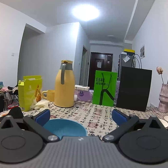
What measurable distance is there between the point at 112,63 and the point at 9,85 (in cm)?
483.2

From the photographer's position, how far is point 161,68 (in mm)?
667

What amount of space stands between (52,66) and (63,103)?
9.607 feet

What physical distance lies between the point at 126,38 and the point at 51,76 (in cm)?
343.1

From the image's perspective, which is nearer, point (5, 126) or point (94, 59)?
point (5, 126)

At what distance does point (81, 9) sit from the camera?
7.177 ft

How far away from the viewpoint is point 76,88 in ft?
2.754

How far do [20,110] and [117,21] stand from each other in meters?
3.468

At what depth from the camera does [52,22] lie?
3000 mm

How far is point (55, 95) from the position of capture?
2.156ft

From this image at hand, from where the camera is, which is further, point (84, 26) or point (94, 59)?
point (94, 59)

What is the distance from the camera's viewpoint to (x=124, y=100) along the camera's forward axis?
72.5cm

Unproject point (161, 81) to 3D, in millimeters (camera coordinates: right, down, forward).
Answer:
(1325, -51, 1255)

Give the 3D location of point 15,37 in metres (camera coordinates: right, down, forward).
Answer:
(-2.018, -1.389, 2.076)

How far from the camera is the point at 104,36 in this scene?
4.155 metres

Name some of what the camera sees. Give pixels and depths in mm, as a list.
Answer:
- round blue plastic-looking bowl [64,127]: 332 mm

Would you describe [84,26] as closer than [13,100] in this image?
No

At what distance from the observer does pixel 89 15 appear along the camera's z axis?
99.70 inches
